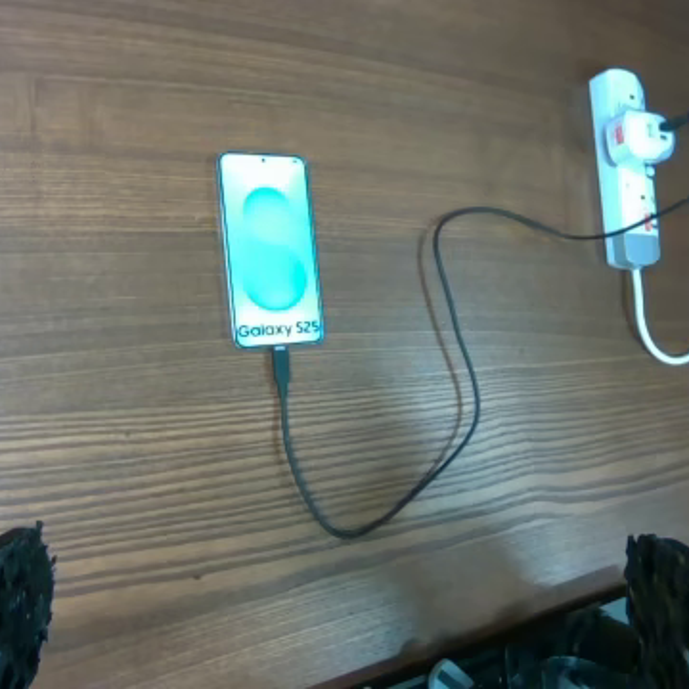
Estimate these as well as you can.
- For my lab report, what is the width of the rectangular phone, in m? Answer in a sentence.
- That'd be about 0.072 metres.
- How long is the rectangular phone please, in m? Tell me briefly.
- Estimated 0.143 metres.
